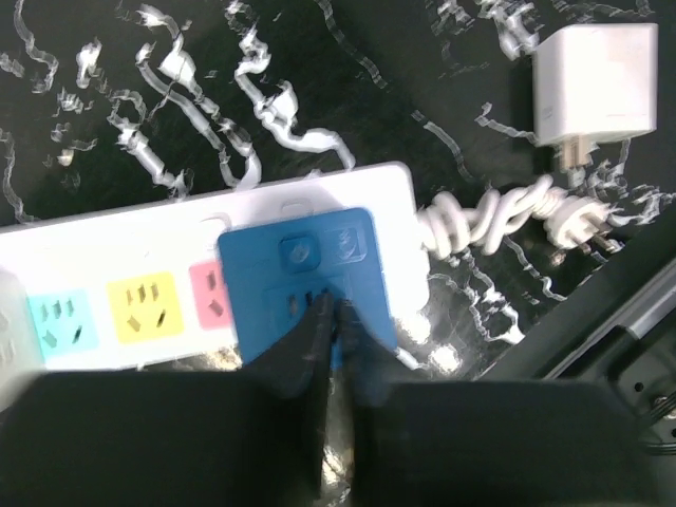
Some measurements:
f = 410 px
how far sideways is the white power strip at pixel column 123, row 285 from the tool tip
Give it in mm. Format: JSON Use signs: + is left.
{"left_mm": 106}

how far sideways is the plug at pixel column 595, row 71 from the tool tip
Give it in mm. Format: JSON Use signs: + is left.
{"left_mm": -137}

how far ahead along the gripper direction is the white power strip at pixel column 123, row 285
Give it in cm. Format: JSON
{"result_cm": 3.8}

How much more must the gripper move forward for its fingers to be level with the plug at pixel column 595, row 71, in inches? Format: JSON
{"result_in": 5.3}

